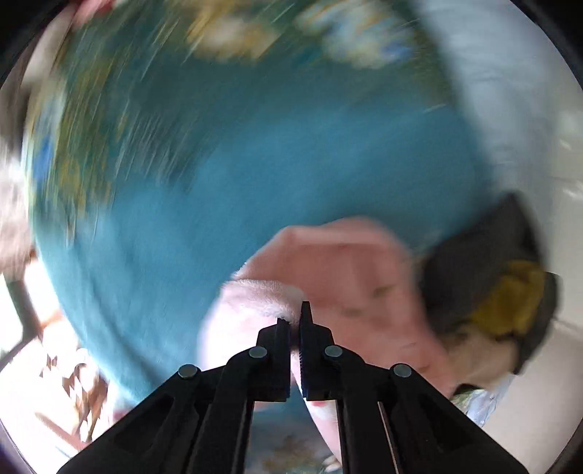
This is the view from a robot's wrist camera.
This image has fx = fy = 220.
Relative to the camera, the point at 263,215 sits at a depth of 23.4 cm.
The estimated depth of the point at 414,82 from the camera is 24.7 cm.
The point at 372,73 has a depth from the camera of 23.7 cm.
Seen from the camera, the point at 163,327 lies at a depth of 24.7 cm.
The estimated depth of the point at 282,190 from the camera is 23.3 cm.
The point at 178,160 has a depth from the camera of 22.5 cm.
